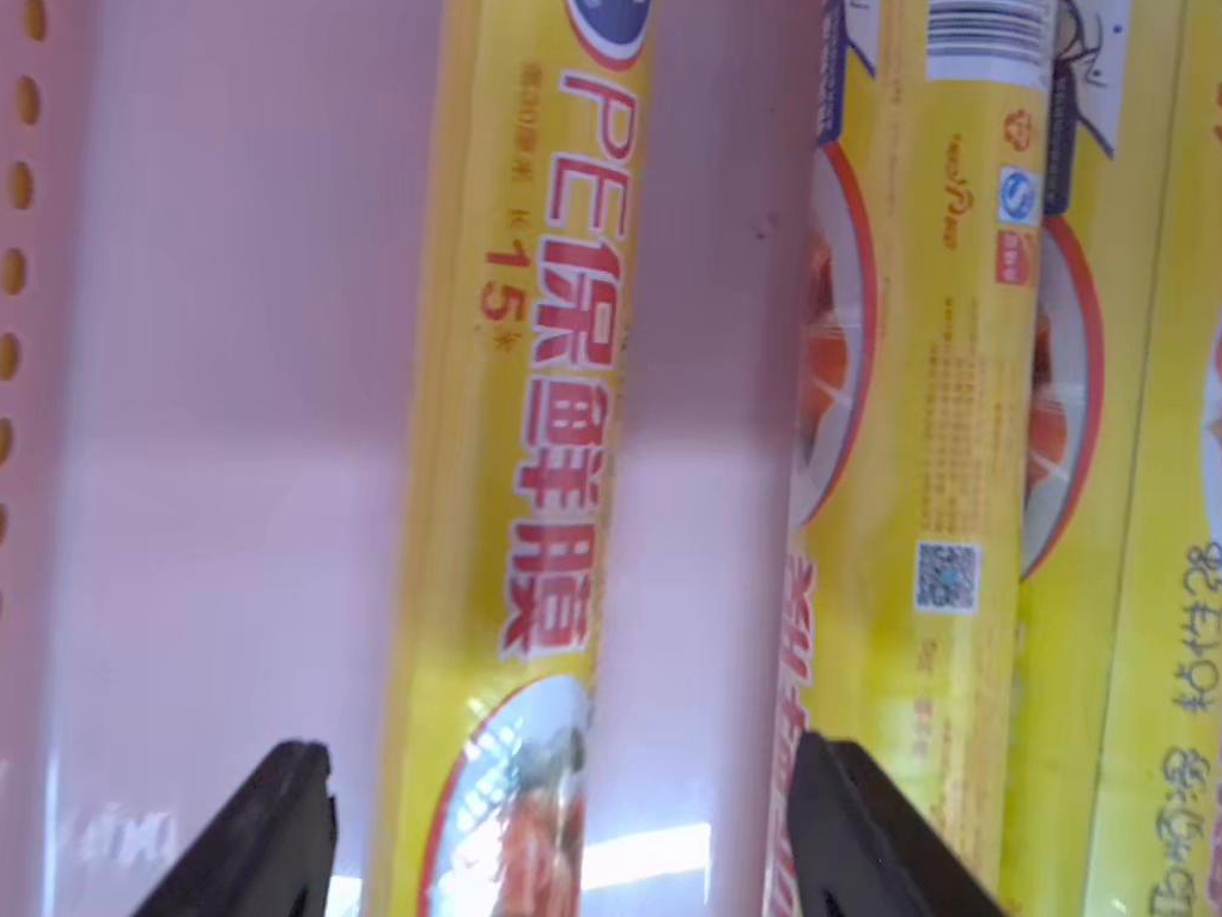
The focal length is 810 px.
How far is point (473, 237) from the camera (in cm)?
13.8
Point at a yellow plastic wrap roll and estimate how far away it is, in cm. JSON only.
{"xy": [541, 104], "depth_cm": 13.7}
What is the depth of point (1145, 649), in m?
0.142
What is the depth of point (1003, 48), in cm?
13.7
